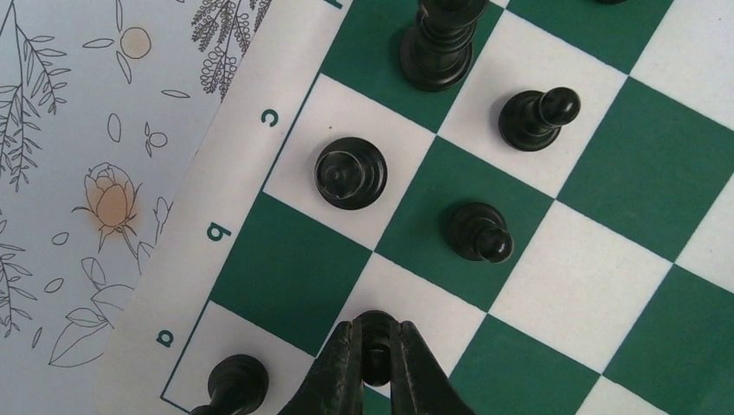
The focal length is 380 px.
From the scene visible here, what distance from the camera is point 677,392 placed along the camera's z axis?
0.343 ft

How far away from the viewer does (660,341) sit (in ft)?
0.34

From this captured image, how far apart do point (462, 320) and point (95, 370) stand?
0.384ft

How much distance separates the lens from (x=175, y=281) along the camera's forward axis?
113mm

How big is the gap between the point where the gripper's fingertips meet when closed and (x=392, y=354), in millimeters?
23

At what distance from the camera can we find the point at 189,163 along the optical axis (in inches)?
4.35

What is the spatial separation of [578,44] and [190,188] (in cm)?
11.5

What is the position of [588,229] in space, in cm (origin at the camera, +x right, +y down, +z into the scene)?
(6.1, 0.6, 10.3)

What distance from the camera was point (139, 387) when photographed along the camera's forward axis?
0.386 ft

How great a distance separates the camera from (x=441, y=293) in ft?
0.35

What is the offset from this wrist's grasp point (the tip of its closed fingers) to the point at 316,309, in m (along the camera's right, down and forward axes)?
(-0.017, -0.004, 0.015)

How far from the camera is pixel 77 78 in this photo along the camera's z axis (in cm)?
11.1

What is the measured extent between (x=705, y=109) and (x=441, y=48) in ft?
0.25

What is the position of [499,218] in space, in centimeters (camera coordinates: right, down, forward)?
(3.5, 0.3, 9.9)

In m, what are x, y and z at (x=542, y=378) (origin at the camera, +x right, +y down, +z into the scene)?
(0.050, 0.050, 0.107)

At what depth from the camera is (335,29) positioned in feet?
0.34

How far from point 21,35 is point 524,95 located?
5.74 inches

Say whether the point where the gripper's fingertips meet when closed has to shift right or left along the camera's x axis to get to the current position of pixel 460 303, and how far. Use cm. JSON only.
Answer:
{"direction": "right", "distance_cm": 2.5}

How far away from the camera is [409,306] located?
0.11 metres

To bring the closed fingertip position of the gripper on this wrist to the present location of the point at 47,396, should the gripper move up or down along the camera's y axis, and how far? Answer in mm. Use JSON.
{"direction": "down", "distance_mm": 28}

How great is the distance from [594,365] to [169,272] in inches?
5.03

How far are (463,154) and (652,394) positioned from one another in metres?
0.09
